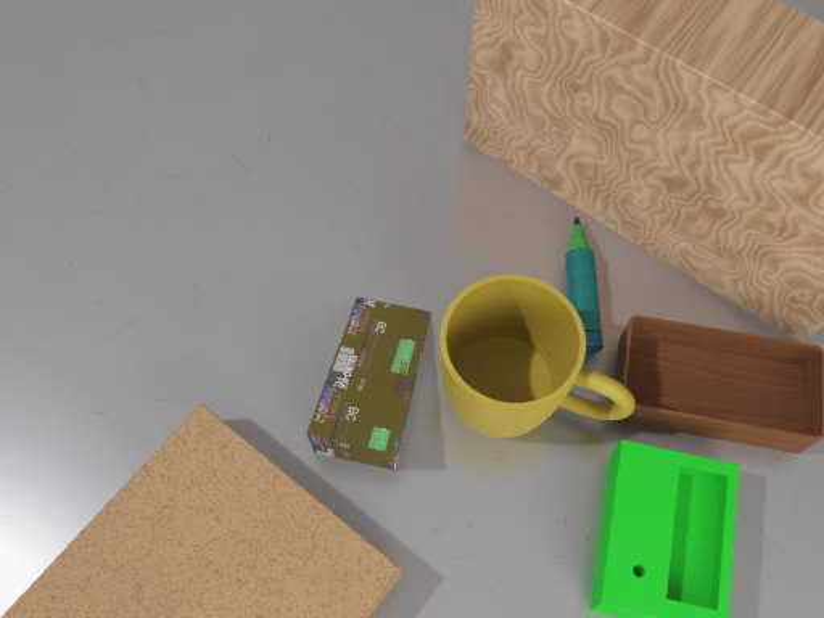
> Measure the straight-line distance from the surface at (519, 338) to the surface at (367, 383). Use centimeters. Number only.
9.9
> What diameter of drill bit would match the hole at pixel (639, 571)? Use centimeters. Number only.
0.6
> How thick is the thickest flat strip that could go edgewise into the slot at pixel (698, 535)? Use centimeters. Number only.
2.6
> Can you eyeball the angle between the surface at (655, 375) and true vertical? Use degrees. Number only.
90
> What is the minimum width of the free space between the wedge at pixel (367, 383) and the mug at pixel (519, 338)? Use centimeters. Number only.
1.5
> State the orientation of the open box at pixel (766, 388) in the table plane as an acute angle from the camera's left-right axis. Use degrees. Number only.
11
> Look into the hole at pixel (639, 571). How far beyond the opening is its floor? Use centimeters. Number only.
1.2
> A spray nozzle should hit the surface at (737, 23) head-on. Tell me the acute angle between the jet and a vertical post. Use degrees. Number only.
0
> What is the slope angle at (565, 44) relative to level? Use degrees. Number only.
90
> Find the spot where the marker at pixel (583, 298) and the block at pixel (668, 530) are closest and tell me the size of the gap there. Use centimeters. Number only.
6.1
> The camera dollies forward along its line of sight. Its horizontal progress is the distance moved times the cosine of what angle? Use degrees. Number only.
66
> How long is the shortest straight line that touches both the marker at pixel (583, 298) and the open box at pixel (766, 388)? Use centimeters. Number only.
1.0
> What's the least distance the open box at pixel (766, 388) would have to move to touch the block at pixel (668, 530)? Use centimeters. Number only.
2.0
